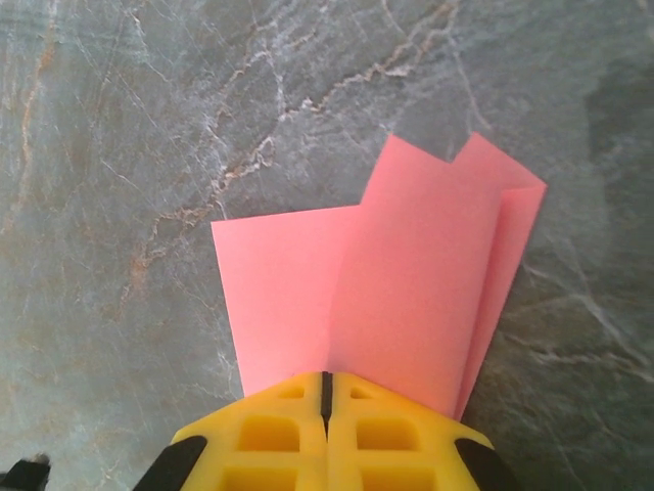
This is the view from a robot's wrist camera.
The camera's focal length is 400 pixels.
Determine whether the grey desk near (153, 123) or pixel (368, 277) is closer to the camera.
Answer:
Pixel (368, 277)
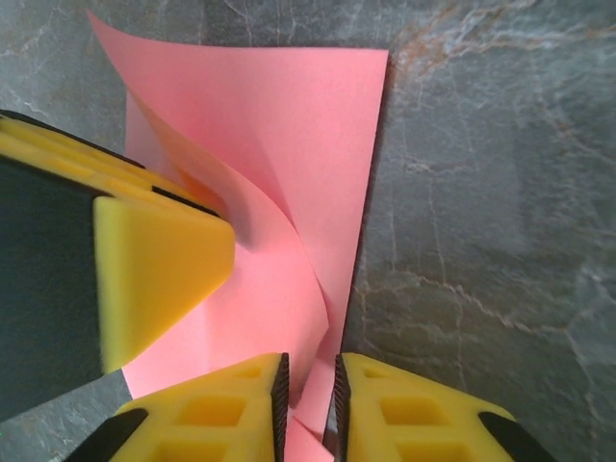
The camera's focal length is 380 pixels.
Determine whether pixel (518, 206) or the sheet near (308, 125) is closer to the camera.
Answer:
Pixel (518, 206)
